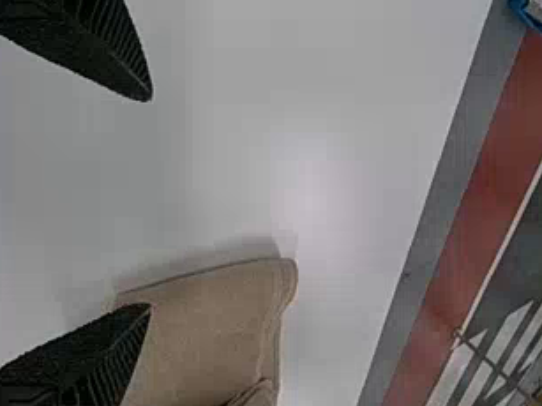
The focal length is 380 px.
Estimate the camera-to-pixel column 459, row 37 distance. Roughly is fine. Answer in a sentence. From the lens, pixel column 459, row 37 is about 38 centimeters away.
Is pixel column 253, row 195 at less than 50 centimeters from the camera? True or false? true
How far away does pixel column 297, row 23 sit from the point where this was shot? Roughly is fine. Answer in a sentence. The range from the camera to pixel column 297, row 23 is 29 centimeters.
